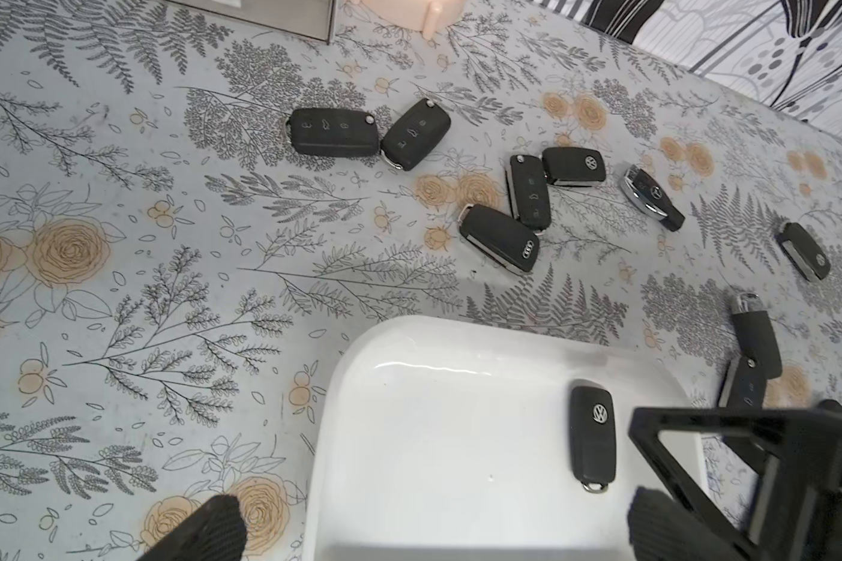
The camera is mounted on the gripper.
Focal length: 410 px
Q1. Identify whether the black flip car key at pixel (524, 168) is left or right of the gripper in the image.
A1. right

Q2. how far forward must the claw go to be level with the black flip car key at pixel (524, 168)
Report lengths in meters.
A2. 0.293

